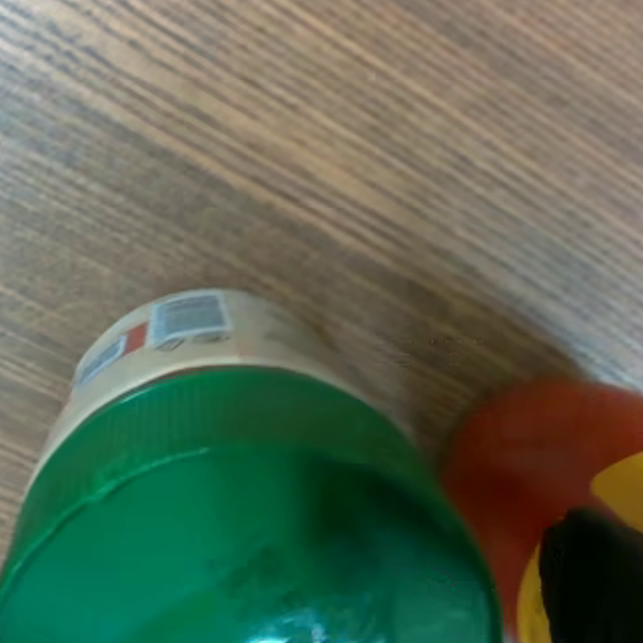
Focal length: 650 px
### How far ahead of your fingertips is the bottle at (570, 444), counting only the way the gripper faces? I need it in m.
0.039 metres ahead.

### Tell me which way, left or right, the TCP should go for the bottle at (570, 444).
Looks like right.

